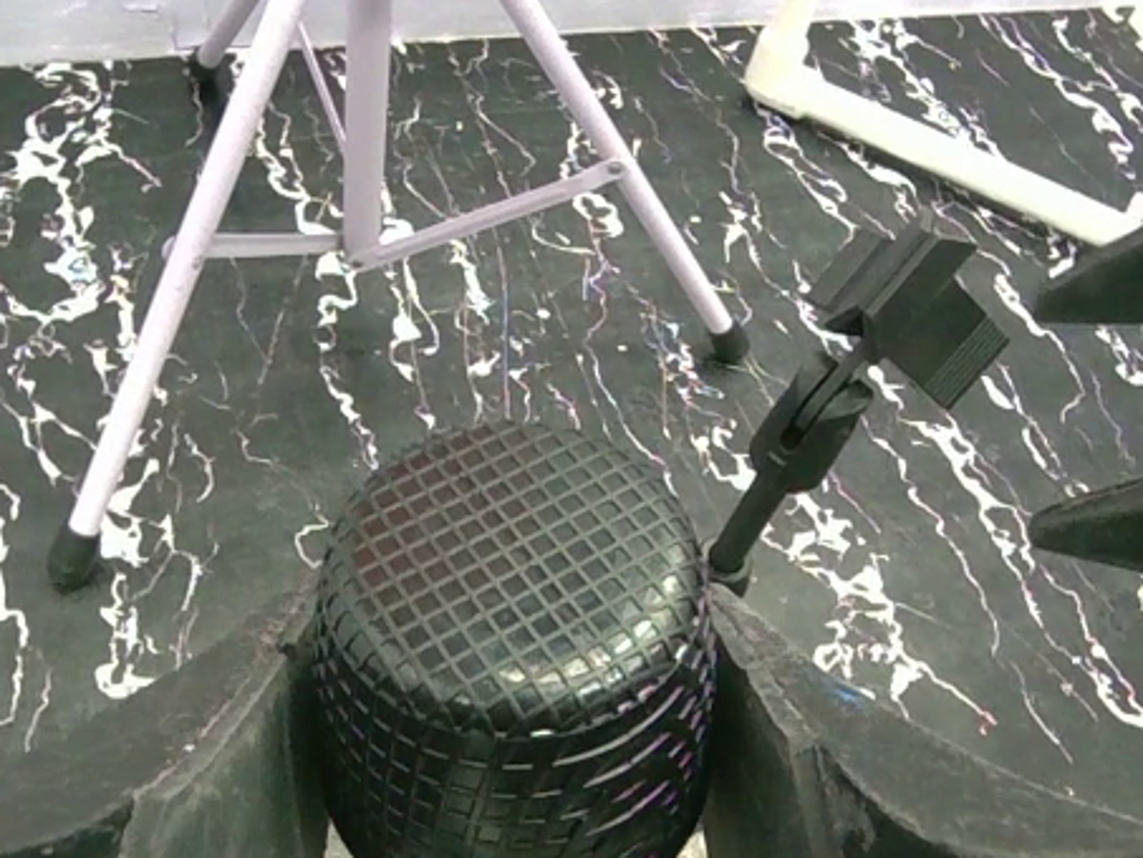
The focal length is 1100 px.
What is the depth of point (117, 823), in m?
0.07
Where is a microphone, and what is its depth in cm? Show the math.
Pixel: (510, 589)
Opposite edges: (319, 744), (705, 744)
Apparent size = 705 - 319 = 386 px
True size ~ 4.0 cm
Distance = focal length * true size / apparent size = 1100 * 4.0 / 386 = 11.4 cm
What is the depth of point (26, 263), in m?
0.59
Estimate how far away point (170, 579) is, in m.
0.49
